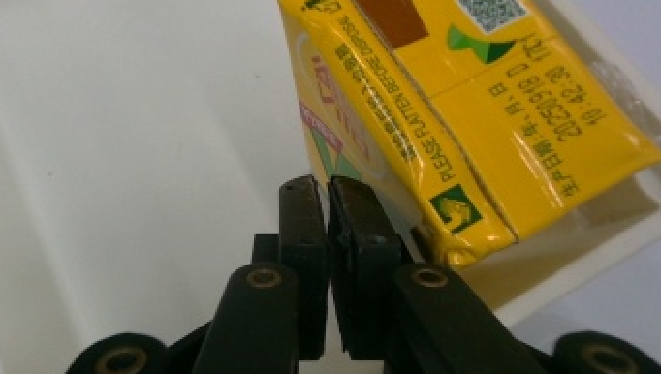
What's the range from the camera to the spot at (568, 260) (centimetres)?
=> About 9.6 cm.
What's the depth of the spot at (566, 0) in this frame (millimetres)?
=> About 114 mm from the camera.
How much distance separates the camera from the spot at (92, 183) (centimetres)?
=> It's about 18.5 cm away.
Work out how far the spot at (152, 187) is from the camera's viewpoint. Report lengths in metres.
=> Close to 0.184 m.
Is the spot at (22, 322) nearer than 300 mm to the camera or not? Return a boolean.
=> True
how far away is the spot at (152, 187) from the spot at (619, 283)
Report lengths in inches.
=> 7.7 in
